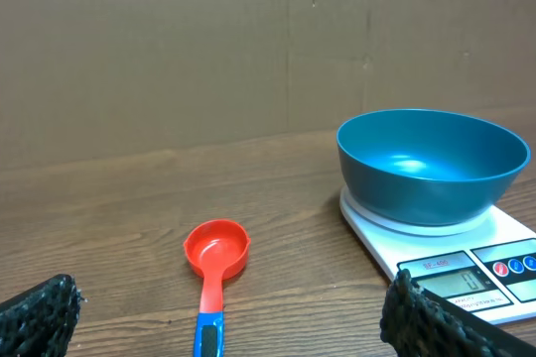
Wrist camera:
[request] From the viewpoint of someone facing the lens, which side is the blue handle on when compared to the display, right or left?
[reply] right
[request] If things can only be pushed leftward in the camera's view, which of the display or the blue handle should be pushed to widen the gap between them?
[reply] the blue handle
